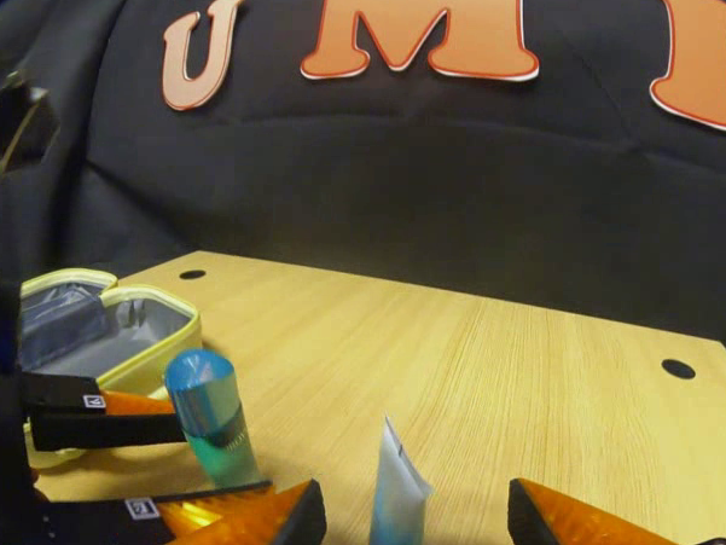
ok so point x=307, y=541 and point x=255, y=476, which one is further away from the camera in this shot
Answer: point x=255, y=476
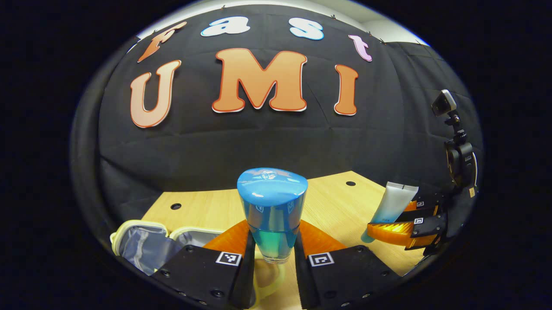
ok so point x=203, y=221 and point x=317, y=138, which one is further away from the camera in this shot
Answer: point x=317, y=138
